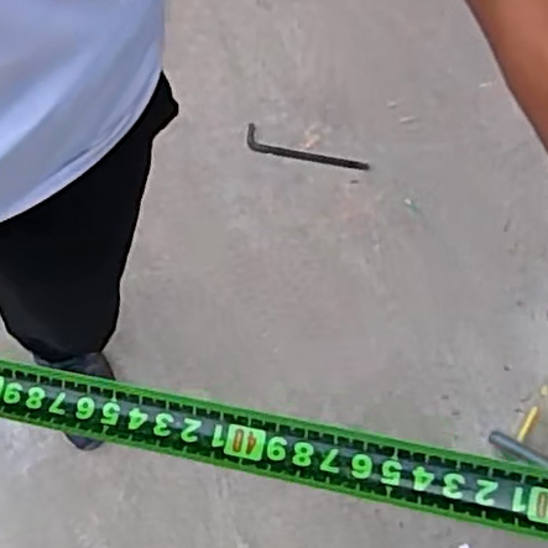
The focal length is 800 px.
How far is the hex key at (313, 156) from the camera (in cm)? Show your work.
Edges: (246, 128), (369, 171)
Physical size ≈ 22.6 cm
Size in pixels = √((369 - 246)² + (171 - 128)²) = 130 px
Depth = focal length · physical size / size in pixels = 800 · 22.6 / 130 = 139.1 cm
